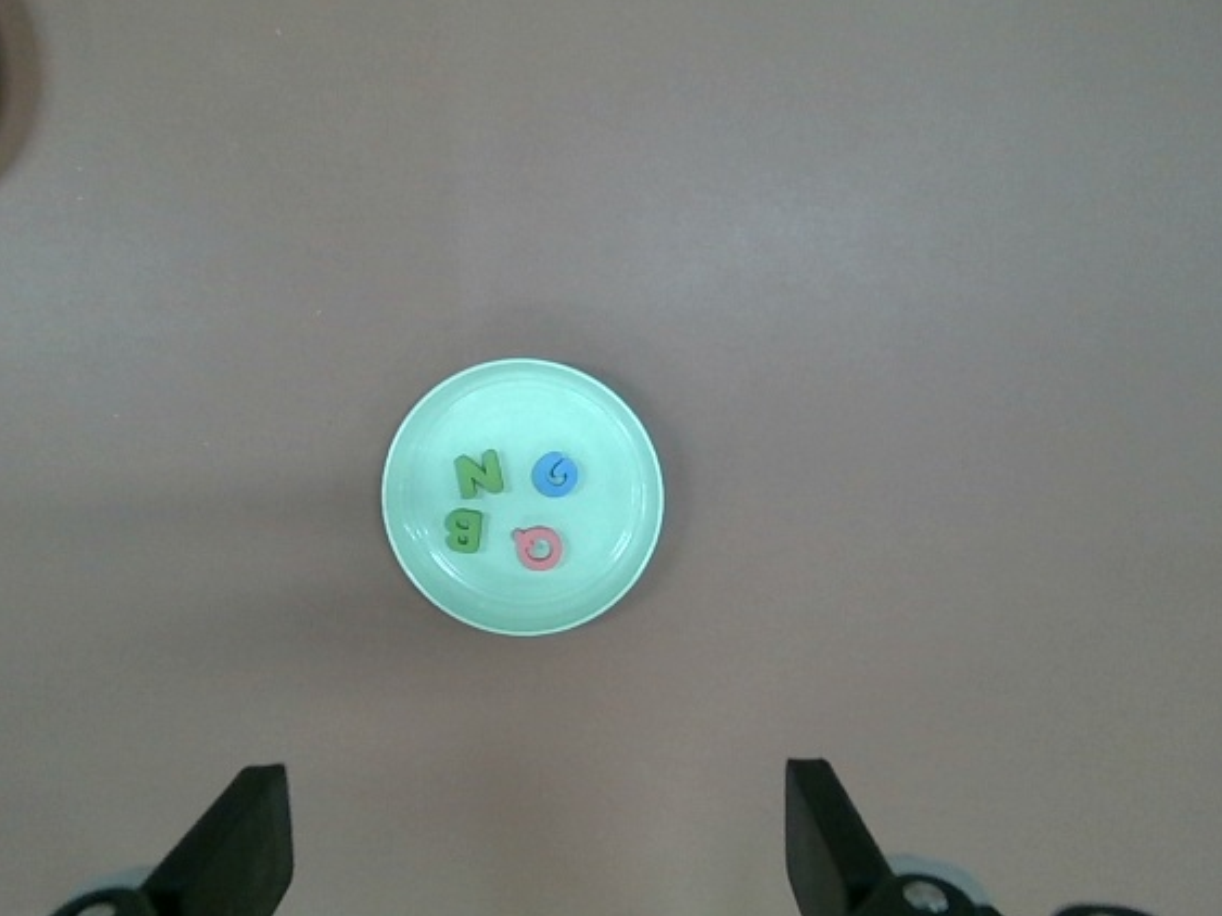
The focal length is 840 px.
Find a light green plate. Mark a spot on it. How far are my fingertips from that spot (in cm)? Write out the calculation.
Where the fingertips would meet: at (537, 776), depth ≈ 16.4 cm
Light green plate: at (524, 489), depth ≈ 61.1 cm
Forward = object depth - fingertip depth = 61.1 - 16.4 = 44.7 cm
Right of the fingertips ≈ -3.9 cm
Down from the fingertips ≈ -4.6 cm
Straight-line distance = sqrt(forward^2 + right^2 + down^2) = sqrt(44.7^2 + (-3.9)^2 + (-4.6)^2) = 45.1 cm
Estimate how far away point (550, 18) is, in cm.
56.7
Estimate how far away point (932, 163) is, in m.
0.575
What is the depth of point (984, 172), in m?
0.575
